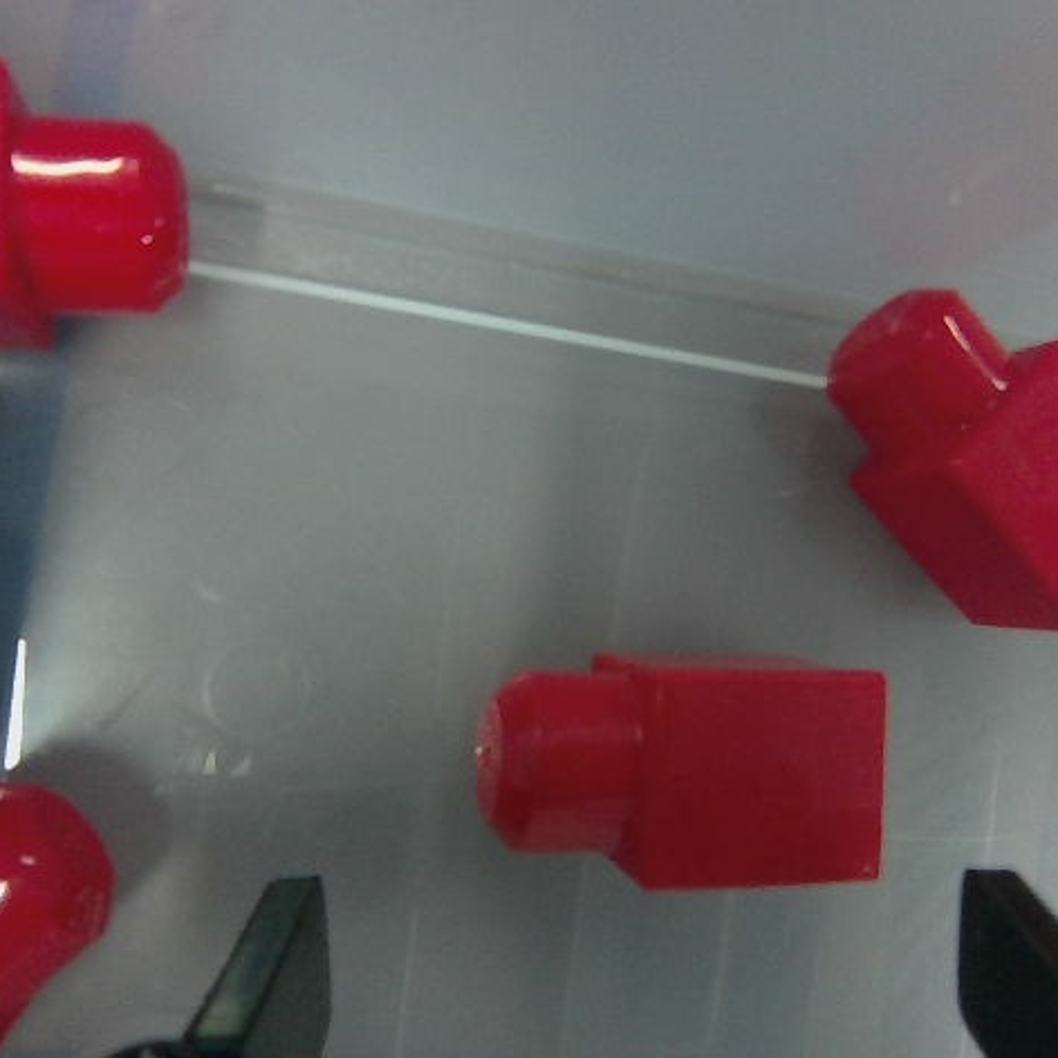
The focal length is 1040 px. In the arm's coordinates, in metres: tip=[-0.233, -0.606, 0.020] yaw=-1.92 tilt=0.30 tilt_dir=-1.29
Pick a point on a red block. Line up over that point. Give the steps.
Red block: at (695, 769)
Spot straight below the gripper: (601, 865)
Error right in the image ≈ 0.004 m
Error up in the image ≈ 0.022 m
Image right, in the arm's axes = (cos(yaw), sin(yaw)) = (cos(-1.92), sin(-1.92)) = (-0.342, -0.940)
Image up, in the arm's axes = (-sin(yaw), cos(yaw)) = (0.940, -0.342)
Move = error right × image right + error up × image up = 0.004 × (-0.342, -0.940) + 0.022 × (0.940, -0.342) = (0.019, -0.011) m
Goal = tip + move = (-0.233, -0.606) + (0.019, -0.011) = (-0.214, -0.617) m
Length of the move = √(0.019² + (-0.011)²) = 0.022 m
Lined up to begin with (within 0.02 m)? 0.022 ≥ 0.02, so no
